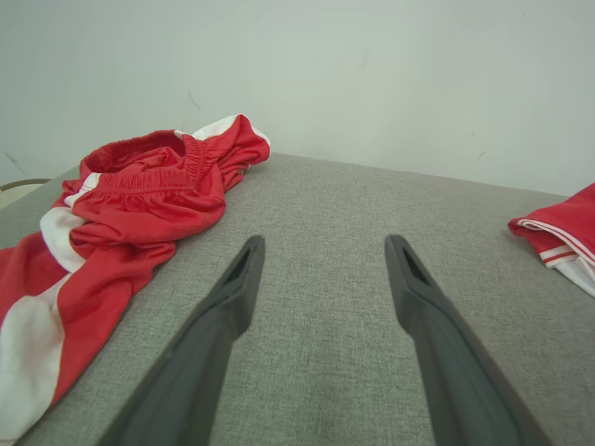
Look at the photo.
Find the depth of pixel <255, 251>. In centimetres, please.
9.6 cm
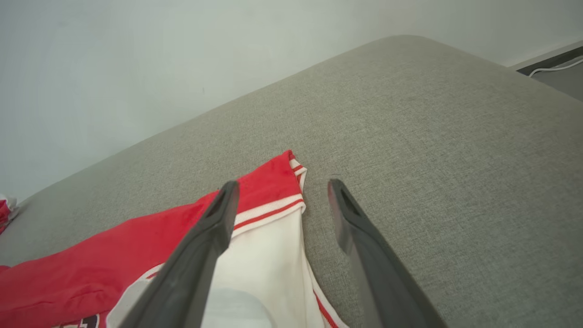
Find the depth of pixel <416, 80>. In centimetres, please.
26.0 cm
